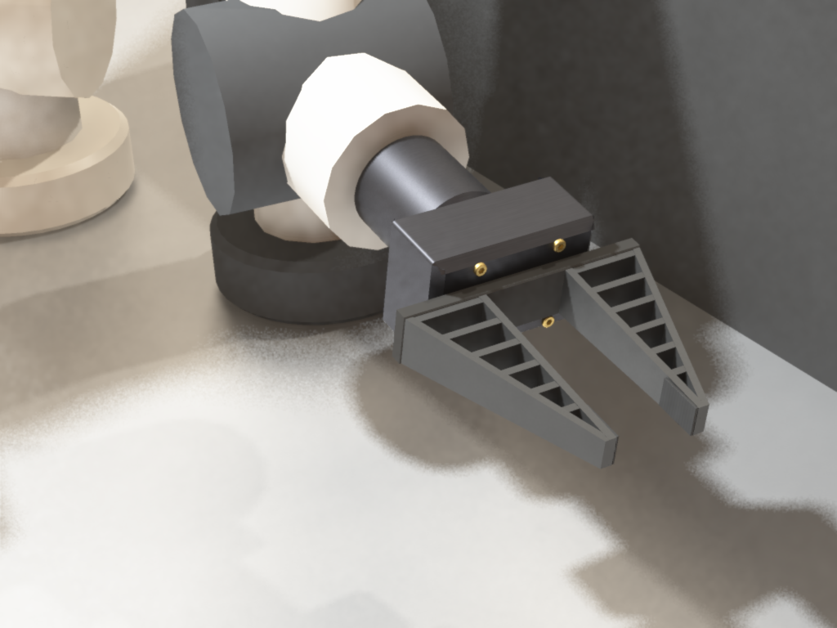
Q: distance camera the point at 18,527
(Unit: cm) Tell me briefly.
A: Roughly 87.8 cm from the viewpoint.
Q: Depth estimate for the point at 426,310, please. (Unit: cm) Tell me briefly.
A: About 72.4 cm from the camera.
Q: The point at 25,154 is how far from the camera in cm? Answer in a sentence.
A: The depth is 110.8 cm.
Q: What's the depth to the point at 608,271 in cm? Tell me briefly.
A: Looks like 75.9 cm.
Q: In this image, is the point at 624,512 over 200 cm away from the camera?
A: No.
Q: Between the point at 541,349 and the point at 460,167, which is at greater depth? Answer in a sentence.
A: That's the point at 541,349.
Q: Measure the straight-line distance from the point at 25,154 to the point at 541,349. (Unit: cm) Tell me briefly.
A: Straight line: 31.4 cm.
